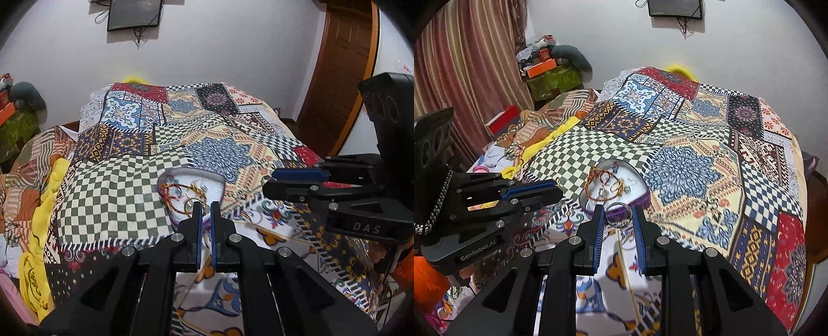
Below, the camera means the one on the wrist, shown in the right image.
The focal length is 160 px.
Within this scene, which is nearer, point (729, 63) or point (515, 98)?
point (729, 63)

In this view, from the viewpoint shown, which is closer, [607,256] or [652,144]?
[607,256]

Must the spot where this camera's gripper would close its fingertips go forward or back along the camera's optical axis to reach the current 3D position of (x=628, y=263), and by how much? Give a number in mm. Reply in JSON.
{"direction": "forward", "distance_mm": 22}

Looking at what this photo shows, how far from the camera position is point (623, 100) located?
0.463 metres

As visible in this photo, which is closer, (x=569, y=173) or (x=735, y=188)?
(x=735, y=188)

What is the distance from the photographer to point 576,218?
239 millimetres

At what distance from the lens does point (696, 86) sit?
0.565 meters

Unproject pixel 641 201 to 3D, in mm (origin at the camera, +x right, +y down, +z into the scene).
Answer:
(34, 41, 208)

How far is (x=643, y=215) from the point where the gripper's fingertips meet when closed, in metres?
0.031

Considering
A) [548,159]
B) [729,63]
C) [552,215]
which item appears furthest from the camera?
[729,63]

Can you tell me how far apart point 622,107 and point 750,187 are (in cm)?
39.9

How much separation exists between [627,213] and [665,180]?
0.081m

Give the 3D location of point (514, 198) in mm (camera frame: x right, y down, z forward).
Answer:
(-89, 25, 119)

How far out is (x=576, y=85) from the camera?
1.533 meters

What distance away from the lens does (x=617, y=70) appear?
4.327 feet

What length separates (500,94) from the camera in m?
1.253

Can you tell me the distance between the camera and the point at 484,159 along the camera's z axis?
0.672 meters

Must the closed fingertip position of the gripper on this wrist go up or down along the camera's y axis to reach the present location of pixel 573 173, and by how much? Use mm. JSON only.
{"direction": "up", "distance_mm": 32}

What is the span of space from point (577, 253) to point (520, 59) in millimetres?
1961

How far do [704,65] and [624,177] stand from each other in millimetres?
1237

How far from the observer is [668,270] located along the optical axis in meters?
0.057

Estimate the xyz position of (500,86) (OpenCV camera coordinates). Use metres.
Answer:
(-1.234, -0.901, 1.196)

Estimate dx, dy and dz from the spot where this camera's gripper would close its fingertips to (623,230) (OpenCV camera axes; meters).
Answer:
(0.009, 0.041, 0.070)

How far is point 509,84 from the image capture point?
126.3cm

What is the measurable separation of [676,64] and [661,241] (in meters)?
1.374

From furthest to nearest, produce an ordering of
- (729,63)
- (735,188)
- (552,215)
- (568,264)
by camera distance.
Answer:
1. (729,63)
2. (552,215)
3. (735,188)
4. (568,264)

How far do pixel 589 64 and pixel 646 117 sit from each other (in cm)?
137.3
